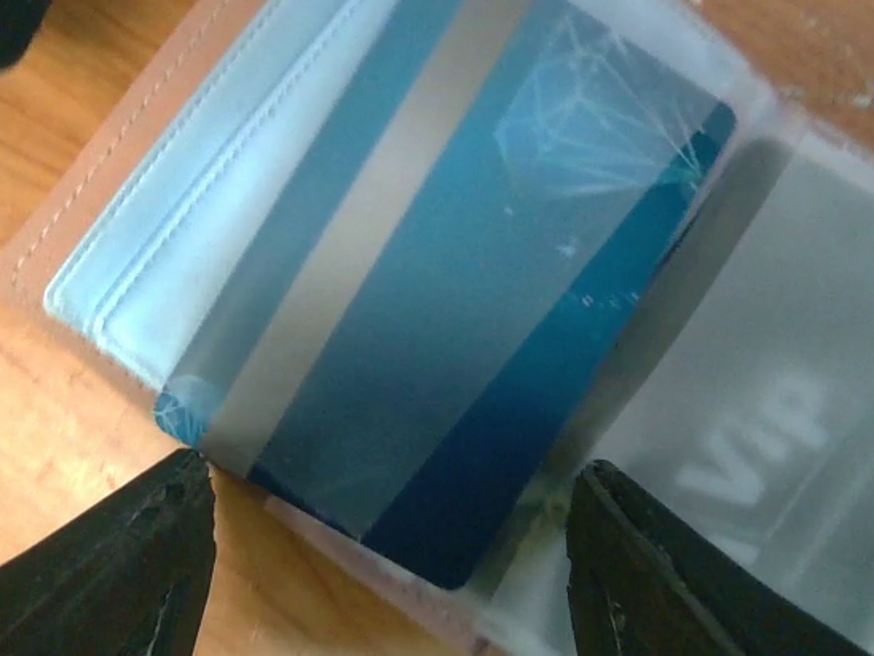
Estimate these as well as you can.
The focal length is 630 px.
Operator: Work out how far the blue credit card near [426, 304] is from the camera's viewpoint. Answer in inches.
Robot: 3.6 in.
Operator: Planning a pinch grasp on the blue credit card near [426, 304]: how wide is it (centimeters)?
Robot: 5.3 cm or so.
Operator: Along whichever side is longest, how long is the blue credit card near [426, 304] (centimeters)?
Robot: Around 8.4 cm, longest side.
